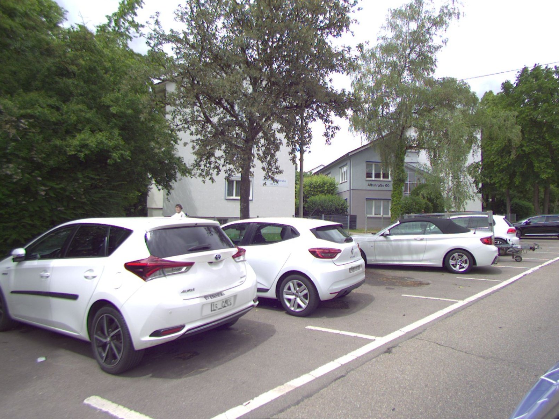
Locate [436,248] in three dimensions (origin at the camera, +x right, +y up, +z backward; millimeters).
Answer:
(4087, -976, -9116)

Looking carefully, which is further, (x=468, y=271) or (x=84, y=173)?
(x=84, y=173)

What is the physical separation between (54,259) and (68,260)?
37 centimetres

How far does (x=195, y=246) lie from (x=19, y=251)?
249cm

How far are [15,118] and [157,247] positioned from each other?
9.28 m

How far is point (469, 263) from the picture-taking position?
344 inches

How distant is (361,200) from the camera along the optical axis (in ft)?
107

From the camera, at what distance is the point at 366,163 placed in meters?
32.7

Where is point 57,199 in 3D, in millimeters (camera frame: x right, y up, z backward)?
(-7216, 324, -11154)

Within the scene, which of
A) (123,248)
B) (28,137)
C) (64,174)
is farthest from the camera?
(64,174)

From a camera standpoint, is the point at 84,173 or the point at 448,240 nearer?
the point at 448,240

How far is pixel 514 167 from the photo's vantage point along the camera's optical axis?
32.4 metres

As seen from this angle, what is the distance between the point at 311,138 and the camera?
1018 cm

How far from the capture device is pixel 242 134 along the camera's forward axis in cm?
858

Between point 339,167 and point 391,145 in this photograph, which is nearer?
point 391,145

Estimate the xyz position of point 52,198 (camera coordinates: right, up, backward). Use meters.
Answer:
(-7.22, 0.32, -10.89)

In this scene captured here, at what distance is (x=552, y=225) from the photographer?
2023 centimetres

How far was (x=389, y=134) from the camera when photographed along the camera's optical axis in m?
25.0

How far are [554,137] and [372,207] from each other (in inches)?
632

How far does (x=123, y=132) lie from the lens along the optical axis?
14.0 m

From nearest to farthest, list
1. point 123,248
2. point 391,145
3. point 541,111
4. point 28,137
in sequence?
point 123,248, point 28,137, point 391,145, point 541,111

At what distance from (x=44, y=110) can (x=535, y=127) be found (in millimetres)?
36419

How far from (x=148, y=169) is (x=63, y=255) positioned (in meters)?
9.52
